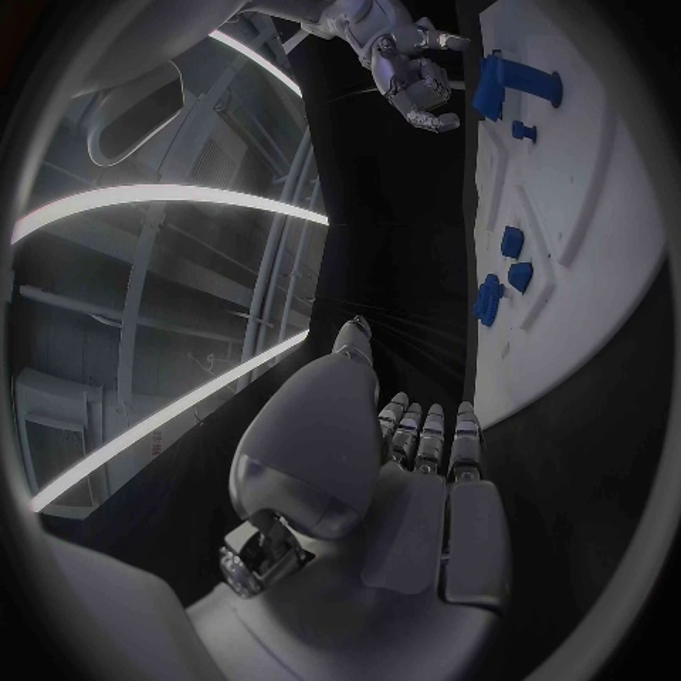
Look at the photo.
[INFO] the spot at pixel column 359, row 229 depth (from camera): 63.5 in
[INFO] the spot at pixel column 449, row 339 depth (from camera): 40.0 in
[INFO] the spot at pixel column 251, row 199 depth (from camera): 53.8 in
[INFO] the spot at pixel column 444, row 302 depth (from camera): 42.5 in
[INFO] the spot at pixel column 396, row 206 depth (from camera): 50.1 in
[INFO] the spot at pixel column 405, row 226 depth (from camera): 52.8 in
